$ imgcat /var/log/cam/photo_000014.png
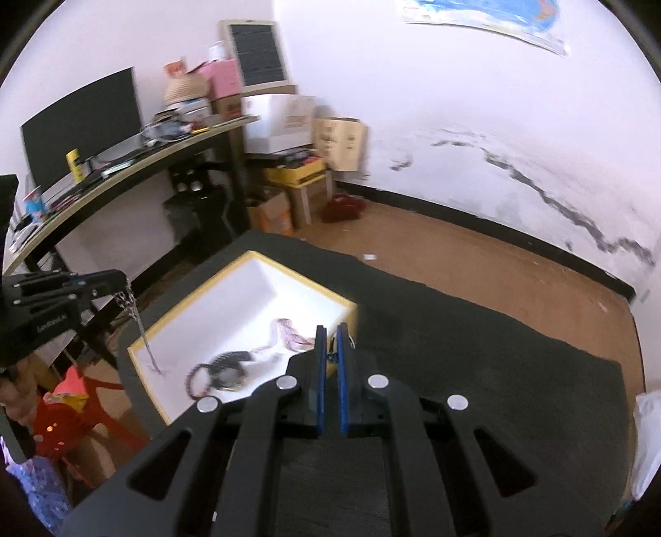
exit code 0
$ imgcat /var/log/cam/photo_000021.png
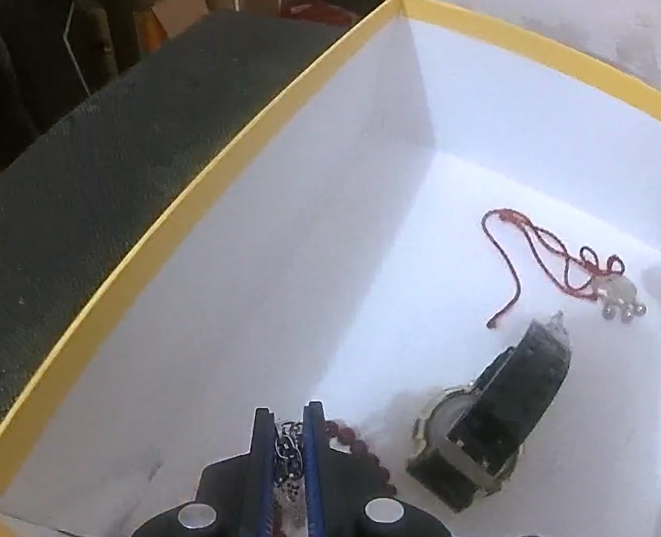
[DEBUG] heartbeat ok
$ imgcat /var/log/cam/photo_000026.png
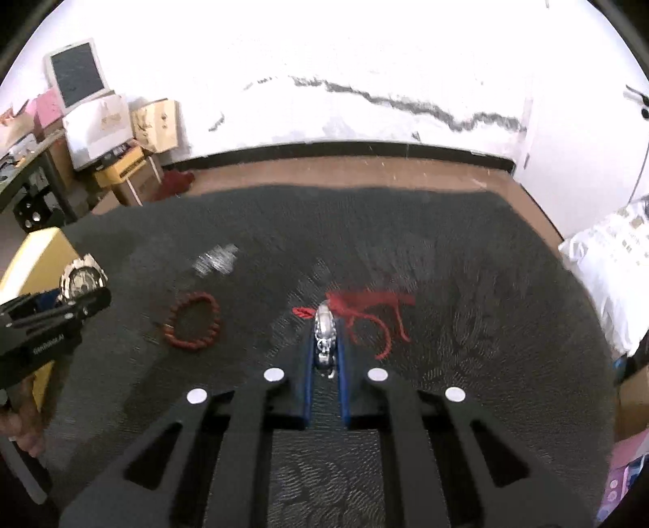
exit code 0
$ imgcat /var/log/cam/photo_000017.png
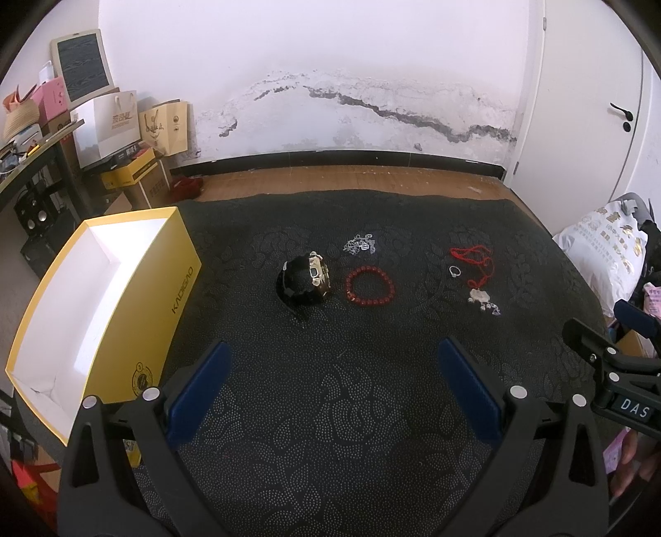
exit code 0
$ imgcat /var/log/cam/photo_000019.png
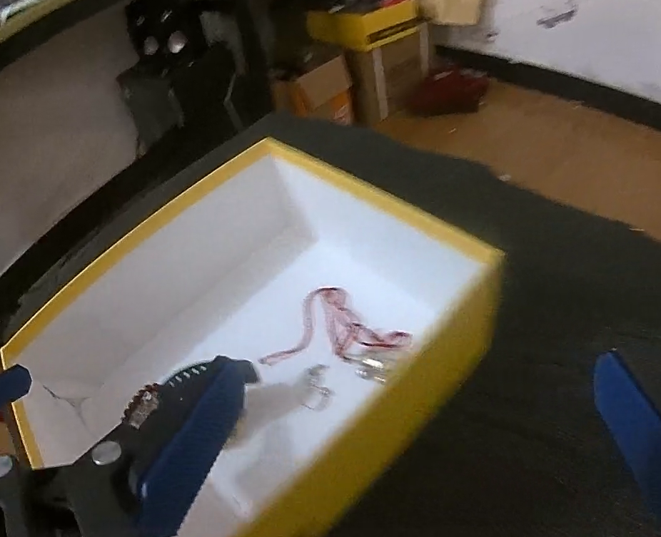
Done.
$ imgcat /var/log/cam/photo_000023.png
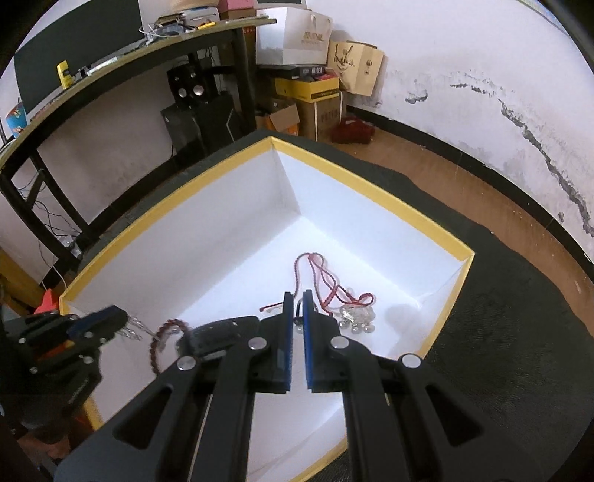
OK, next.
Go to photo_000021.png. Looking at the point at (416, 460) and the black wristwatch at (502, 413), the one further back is the point at (416, 460).
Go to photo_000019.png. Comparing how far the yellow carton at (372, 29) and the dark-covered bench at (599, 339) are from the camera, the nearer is the dark-covered bench.
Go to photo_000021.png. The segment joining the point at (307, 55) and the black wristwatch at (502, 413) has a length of 35.0 cm.
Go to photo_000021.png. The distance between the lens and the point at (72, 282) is 23.0 cm.
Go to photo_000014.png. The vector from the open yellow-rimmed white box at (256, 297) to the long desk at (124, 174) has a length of 59.0 cm.
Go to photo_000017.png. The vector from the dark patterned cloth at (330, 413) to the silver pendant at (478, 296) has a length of 24.4 cm.
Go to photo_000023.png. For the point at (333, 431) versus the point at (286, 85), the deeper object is the point at (286, 85).
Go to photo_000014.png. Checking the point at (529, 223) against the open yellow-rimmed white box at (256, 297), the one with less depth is the open yellow-rimmed white box at (256, 297).
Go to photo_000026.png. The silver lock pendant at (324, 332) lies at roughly 10.4 cm from the camera.
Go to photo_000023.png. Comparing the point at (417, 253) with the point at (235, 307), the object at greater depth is the point at (235, 307).
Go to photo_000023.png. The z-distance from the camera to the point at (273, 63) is 86.4 cm.
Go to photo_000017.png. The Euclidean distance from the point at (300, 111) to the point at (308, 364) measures 145.0 cm.
